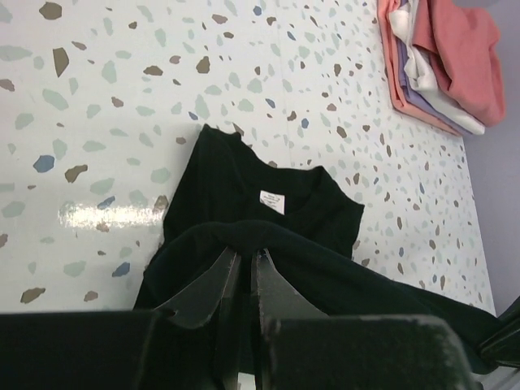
<question>Tell me if the black cloth located at 215,213 is further right than the fingers. Reply YES or NO.</question>
<answer>NO</answer>
<question>How far off is the black cloth located at 215,213 from whoever took this picture (meters)? A rough figure will do.</question>
<answer>0.31</answer>
